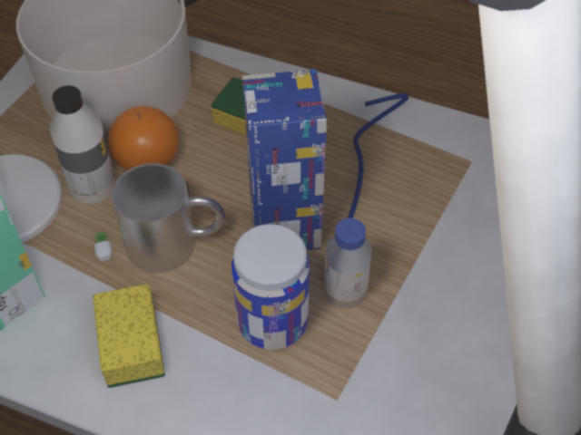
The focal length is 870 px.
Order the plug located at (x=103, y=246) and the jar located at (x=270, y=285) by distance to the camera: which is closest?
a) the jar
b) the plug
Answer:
a)
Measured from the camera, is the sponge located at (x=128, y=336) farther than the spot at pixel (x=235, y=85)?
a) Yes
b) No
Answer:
b)
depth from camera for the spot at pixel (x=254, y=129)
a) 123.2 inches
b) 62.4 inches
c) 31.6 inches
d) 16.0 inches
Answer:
c)
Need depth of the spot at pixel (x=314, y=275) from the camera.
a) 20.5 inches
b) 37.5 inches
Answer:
b)
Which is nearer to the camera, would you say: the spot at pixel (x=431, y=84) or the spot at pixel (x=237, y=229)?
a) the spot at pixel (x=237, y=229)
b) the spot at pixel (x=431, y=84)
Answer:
a)
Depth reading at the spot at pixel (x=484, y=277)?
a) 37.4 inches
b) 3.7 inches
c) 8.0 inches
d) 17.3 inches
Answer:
a)
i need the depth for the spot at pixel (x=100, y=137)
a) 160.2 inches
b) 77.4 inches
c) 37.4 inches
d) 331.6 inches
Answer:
c)
